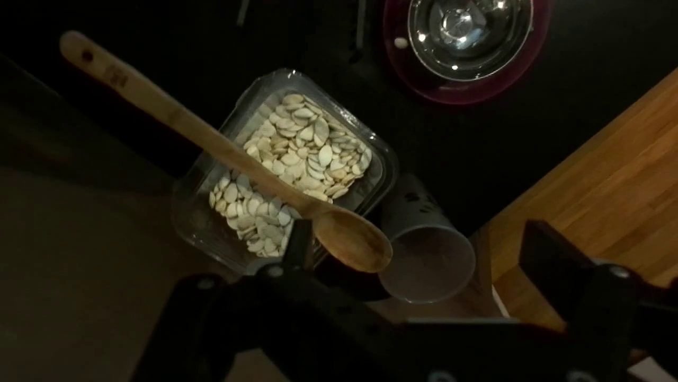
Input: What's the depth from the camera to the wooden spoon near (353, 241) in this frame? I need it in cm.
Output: 34.2 centimetres.
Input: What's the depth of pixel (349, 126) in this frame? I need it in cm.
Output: 34.8 centimetres.
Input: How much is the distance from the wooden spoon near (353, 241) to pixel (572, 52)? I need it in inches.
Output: 14.1 inches.
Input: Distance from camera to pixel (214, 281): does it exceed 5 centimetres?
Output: Yes.
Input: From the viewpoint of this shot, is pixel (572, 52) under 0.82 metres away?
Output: Yes.
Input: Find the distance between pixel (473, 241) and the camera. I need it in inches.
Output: 47.0 inches.
